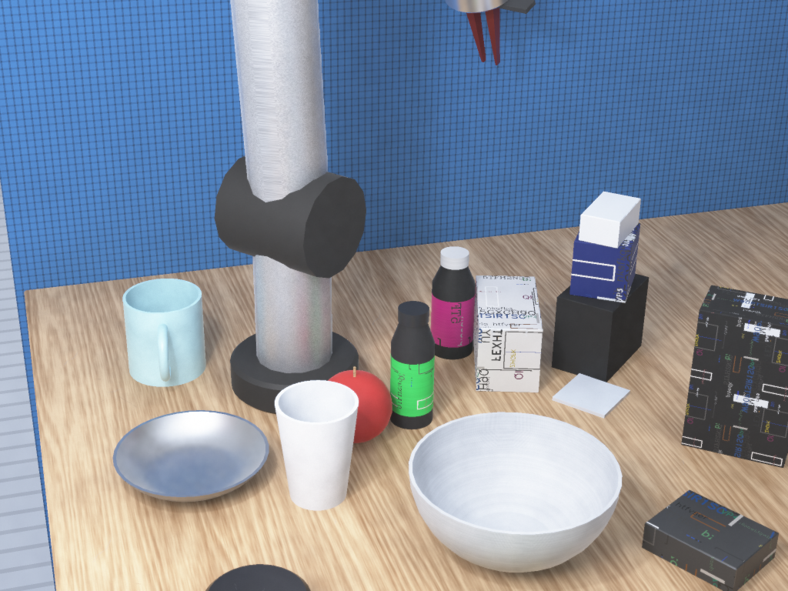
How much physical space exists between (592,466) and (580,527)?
0.390ft

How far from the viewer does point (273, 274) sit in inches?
49.81

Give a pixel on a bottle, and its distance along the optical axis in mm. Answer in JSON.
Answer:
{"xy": [412, 367], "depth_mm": 1253}

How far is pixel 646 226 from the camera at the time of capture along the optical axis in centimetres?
173.1

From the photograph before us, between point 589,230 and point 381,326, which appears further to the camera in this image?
point 381,326

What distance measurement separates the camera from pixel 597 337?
1.351 metres

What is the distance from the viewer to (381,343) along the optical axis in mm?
1439

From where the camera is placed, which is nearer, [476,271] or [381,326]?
[381,326]

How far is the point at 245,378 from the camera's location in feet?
4.284

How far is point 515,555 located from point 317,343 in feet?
1.178

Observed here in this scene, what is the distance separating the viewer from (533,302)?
4.492 ft

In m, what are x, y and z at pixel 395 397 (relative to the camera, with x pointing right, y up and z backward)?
(0.002, -0.099, -1.277)

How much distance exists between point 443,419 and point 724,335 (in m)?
0.287

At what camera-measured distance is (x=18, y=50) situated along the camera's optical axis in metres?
1.418

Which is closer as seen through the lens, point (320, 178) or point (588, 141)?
point (320, 178)

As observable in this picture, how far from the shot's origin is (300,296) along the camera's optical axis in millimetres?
1273

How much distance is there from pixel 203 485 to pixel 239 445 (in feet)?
0.201

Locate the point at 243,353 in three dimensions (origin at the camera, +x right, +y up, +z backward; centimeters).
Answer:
(-15.5, -6.0, -134.5)
